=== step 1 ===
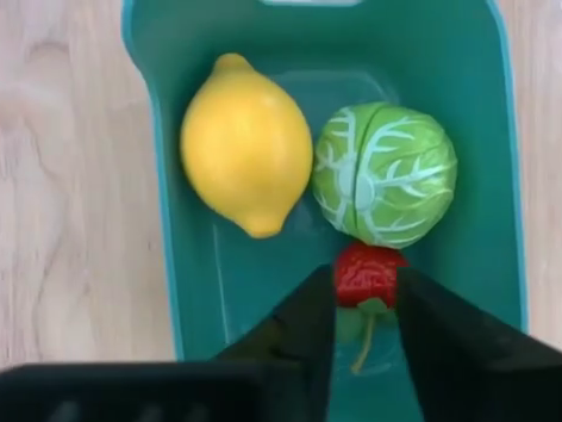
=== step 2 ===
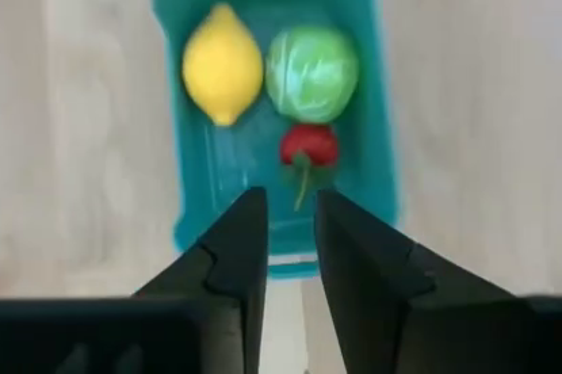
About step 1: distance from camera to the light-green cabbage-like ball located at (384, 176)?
~0.116 m

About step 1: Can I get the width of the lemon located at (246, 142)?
~0.041 m

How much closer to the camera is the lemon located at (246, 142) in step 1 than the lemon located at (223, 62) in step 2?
0.093 m

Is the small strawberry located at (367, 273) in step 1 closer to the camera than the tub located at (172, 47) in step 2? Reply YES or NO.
YES

